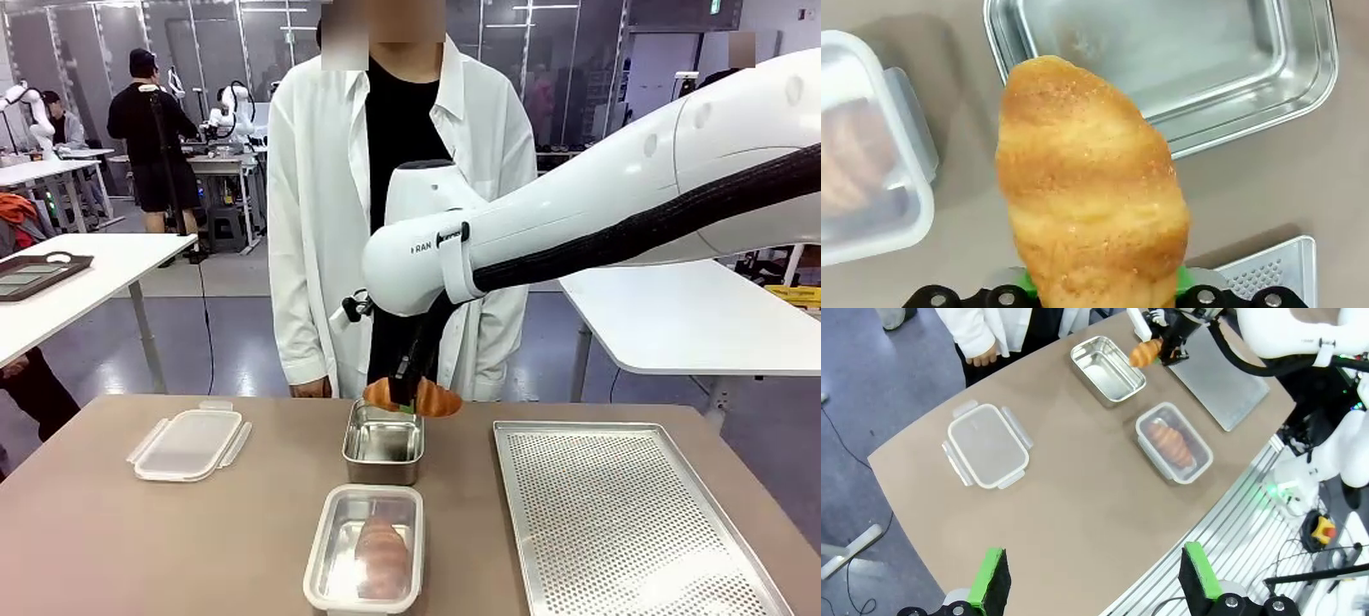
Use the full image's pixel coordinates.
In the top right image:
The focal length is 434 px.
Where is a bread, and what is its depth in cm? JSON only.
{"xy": [1092, 208], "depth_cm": 9.6}
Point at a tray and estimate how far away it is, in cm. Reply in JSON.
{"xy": [1272, 263], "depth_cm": 33.8}
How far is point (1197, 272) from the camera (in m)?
0.12
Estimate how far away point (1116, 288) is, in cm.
9.3
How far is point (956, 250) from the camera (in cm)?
30.8
